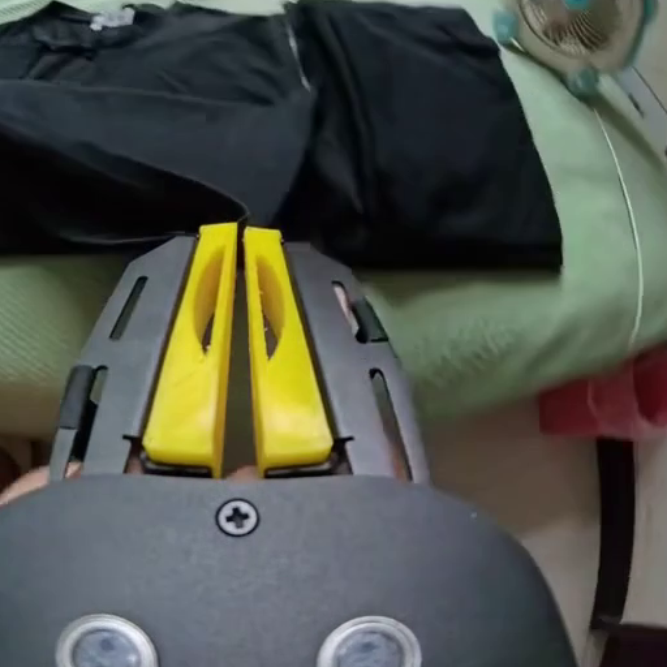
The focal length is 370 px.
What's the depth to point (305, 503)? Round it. 6 cm.
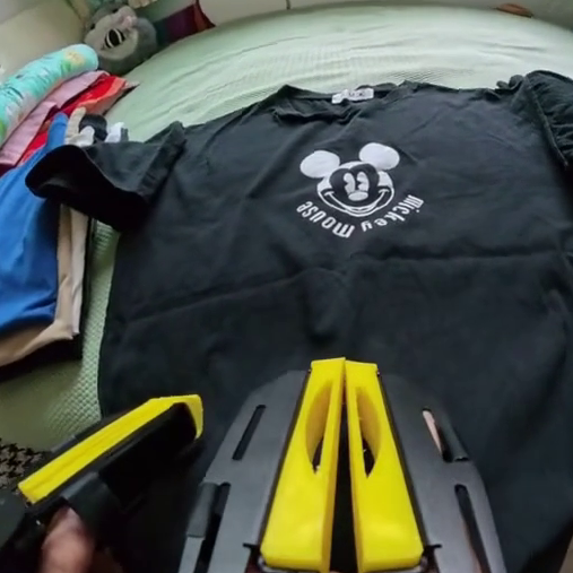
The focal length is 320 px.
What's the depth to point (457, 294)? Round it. 24 cm.
